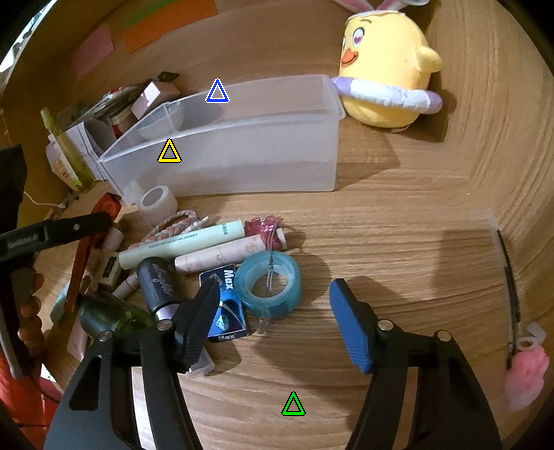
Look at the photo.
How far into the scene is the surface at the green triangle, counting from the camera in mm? 88
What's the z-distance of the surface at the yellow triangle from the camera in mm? 165
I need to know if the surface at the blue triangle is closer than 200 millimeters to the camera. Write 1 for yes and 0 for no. 0
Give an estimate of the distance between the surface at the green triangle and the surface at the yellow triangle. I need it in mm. 210
